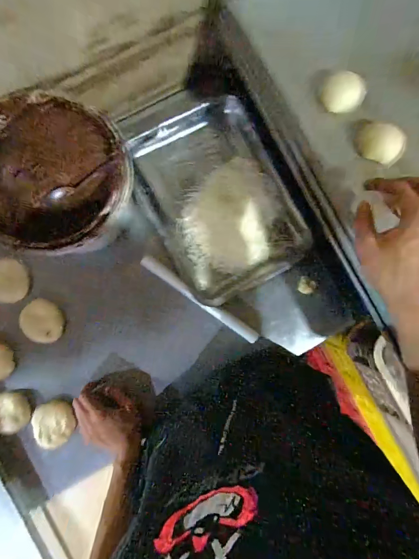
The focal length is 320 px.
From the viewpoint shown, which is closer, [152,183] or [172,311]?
[152,183]

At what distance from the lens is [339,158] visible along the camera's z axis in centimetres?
47.4

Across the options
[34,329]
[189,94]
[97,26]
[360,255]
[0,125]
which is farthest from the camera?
[189,94]

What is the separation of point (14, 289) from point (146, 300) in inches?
9.43

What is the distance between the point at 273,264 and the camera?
609 mm

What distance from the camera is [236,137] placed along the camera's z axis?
617 millimetres

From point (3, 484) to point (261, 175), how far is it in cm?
70.8

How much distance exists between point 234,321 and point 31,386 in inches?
15.17

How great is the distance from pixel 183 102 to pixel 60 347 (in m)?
0.55

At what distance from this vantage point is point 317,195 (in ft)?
1.65

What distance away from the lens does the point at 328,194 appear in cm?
49.4

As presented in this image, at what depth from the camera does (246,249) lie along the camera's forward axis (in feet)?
2.00

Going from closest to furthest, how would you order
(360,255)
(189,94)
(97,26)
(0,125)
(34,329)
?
1. (360,255)
2. (97,26)
3. (0,125)
4. (34,329)
5. (189,94)

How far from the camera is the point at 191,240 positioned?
1.989 feet

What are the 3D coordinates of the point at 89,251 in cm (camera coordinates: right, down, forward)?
(-22.1, -5.1, 59.4)

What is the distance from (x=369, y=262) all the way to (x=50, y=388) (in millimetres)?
559

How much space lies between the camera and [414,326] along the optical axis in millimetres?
317

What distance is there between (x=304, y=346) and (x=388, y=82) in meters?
0.47

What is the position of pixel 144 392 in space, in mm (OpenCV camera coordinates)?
(-116, 202, 576)

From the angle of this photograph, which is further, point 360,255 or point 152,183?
point 152,183

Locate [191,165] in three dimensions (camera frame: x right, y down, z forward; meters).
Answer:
(-0.036, -0.223, 0.630)

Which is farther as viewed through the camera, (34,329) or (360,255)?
(34,329)

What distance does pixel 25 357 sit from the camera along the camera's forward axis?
1.908ft
